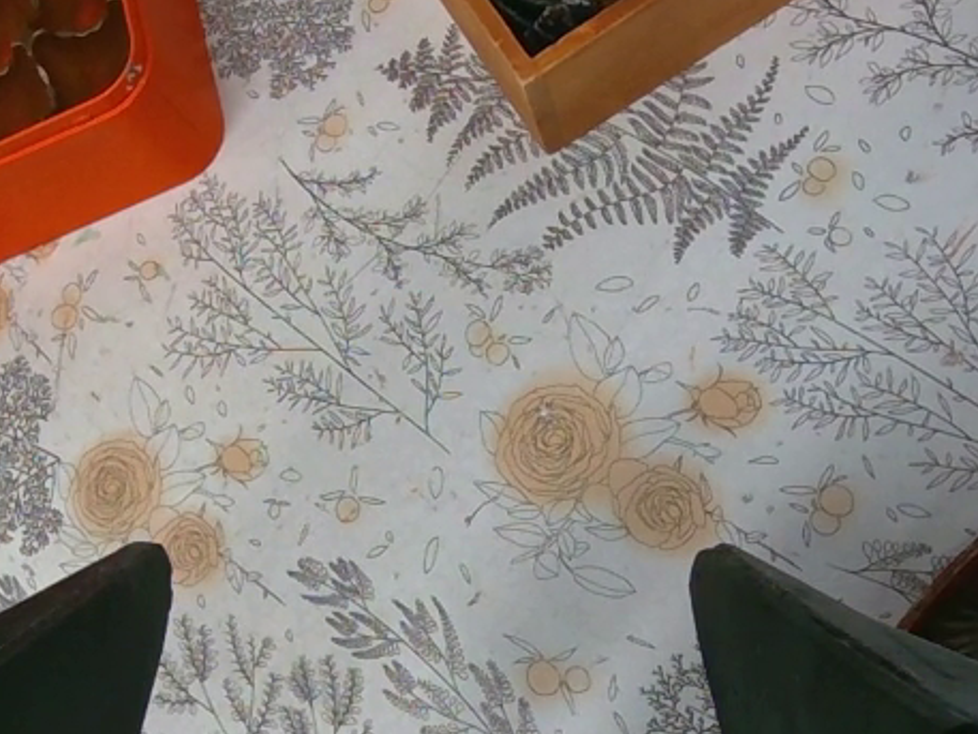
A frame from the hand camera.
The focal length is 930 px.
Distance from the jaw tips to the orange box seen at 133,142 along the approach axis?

0.224m.

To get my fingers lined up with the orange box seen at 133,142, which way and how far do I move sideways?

Left 0.110m.

